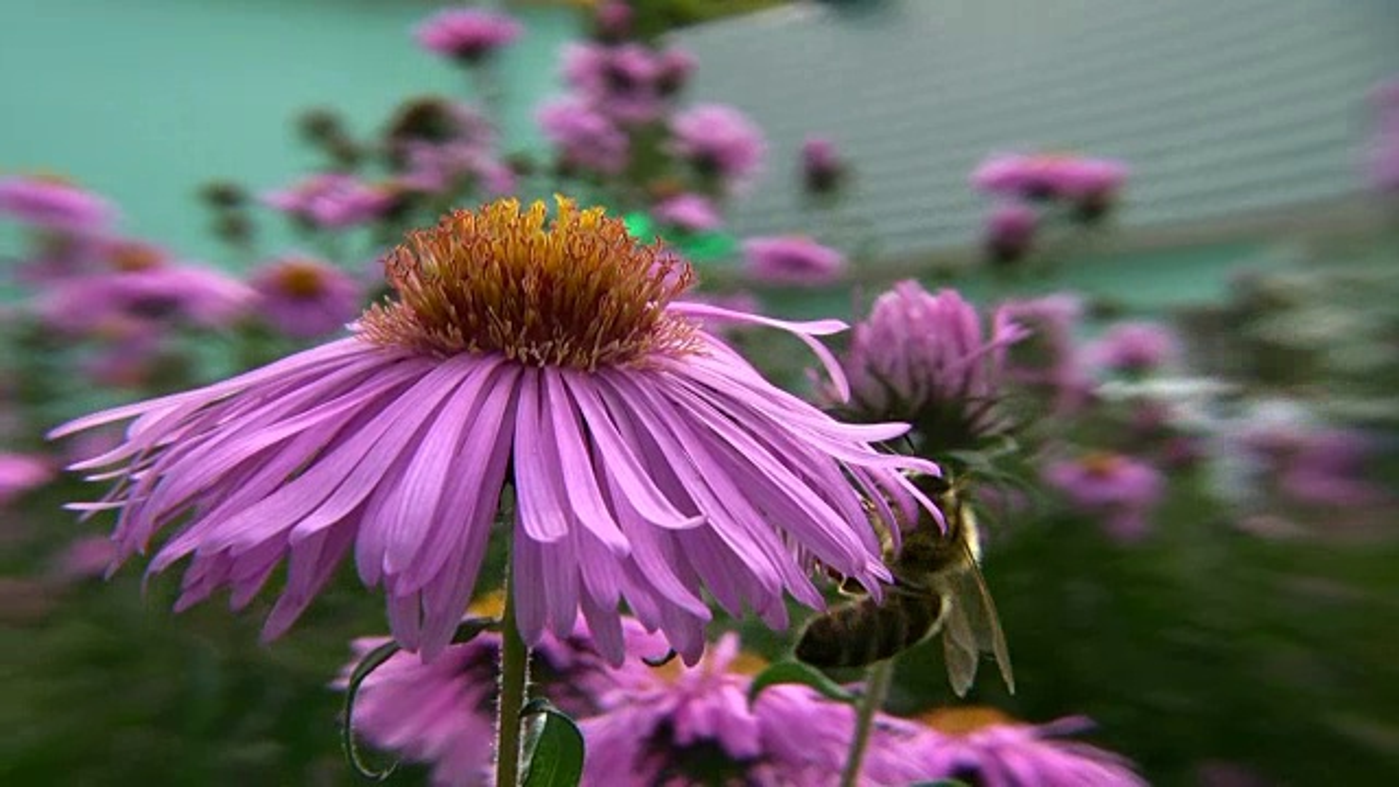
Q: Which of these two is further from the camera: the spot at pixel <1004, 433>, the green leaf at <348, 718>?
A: The spot at pixel <1004, 433>
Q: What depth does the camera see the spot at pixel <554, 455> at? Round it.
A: Around 10 centimetres
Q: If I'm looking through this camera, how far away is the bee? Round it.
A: Around 12 centimetres
